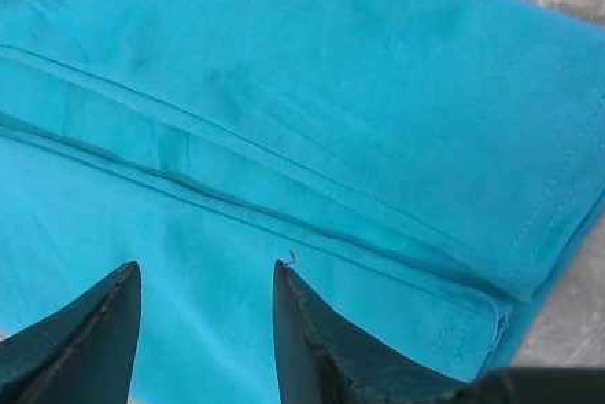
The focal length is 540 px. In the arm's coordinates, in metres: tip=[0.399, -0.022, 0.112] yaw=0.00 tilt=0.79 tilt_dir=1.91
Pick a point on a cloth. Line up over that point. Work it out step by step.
Cloth: at (43, 85)
Where the gripper would land: (283, 221)
Offset right in the image ≈ -0.123 m
Offset up in the image ≈ 0.062 m
Image right, in the arm's axes = (cos(yaw), sin(yaw)) = (cos(0.00), sin(0.00)) = (1.000, 0.000)
Image up, in the arm's axes = (-sin(yaw), cos(yaw)) = (0.000, 1.000)
Move = offset right × image right + offset up × image up = -0.123 × (1.000, 0.000) + 0.062 × (0.000, 1.000) = (-0.123, 0.062) m
Goal = tip + move = (0.399, -0.022) + (-0.123, 0.062) = (0.276, 0.040) m
Distance to move = √((-0.123)² + 0.062²) = 0.138 m
Lined up to begin with (within 0.02 m)? 0.138 ≥ 0.02, so no
